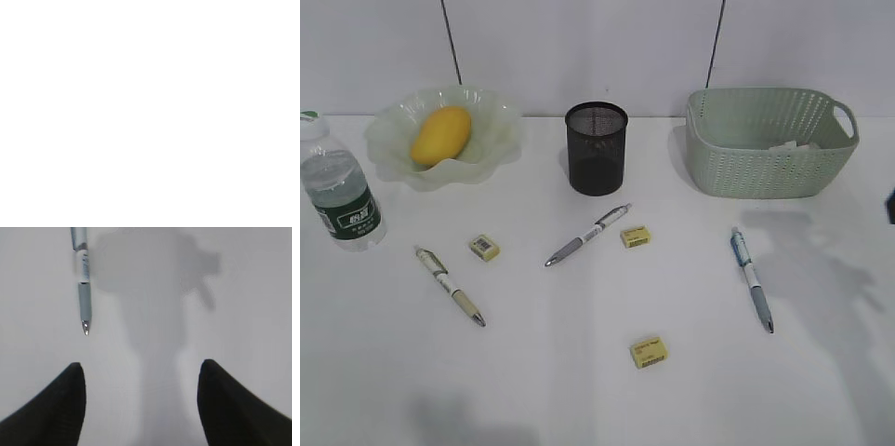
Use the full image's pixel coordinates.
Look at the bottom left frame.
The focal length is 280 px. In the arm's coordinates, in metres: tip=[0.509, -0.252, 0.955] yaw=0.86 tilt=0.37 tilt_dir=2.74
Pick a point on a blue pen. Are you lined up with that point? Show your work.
Blue pen: at (80, 266)
Where the gripper would land: (158, 335)
Offset right in the picture ≈ -0.078 m
Offset up in the picture ≈ 0.071 m
Picture right, in the arm's axes = (cos(yaw), sin(yaw)) = (cos(0.86), sin(0.86)) = (0.652, 0.758)
Picture up, in the arm's axes = (-sin(yaw), cos(yaw)) = (-0.758, 0.652)
Move = offset right * picture right + offset up * picture up = -0.078 * (0.652, 0.758) + 0.071 * (-0.758, 0.652) = (-0.105, -0.013) m
New position = tip + move = (0.509, -0.252) + (-0.105, -0.013) = (0.404, -0.265) m
Length of the move = sqrt((-0.105)^2 + (-0.013)^2) = 0.106 m
Lined up (within 0.02 m)? 0.106 >= 0.02, so no
